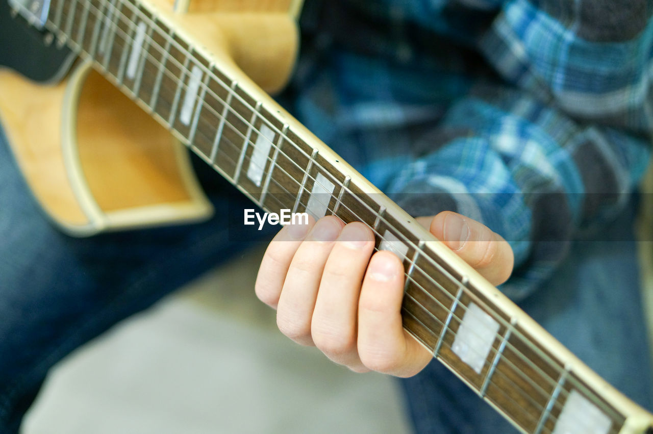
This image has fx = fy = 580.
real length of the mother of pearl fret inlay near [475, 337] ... 3.1 centimeters.
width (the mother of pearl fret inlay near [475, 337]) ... 2.0 centimeters.
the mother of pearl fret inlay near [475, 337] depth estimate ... 29.8 centimeters.
